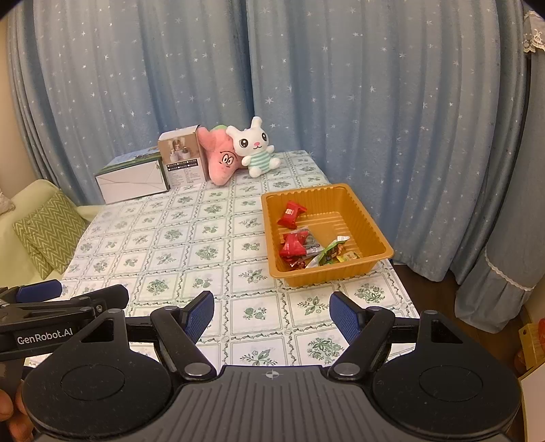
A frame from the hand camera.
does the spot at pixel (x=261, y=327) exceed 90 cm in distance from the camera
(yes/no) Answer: no
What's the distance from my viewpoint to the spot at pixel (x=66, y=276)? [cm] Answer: 52.5 cm
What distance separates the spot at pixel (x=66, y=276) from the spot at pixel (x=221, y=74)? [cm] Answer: 84.9 cm
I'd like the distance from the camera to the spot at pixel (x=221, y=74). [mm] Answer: 795 mm
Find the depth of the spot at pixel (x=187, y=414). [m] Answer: 0.041 m
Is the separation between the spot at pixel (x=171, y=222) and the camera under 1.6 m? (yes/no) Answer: yes
